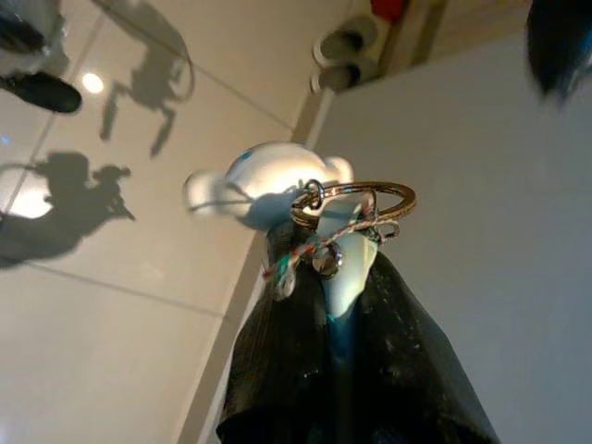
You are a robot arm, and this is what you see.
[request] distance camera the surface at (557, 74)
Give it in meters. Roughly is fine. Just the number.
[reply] 0.10
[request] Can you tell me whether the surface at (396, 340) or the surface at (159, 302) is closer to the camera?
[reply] surface at (396, 340)
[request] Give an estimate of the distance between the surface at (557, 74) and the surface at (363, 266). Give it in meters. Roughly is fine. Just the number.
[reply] 0.08
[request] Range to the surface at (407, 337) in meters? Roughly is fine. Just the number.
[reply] 0.06
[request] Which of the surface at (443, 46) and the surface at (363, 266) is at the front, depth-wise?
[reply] surface at (363, 266)
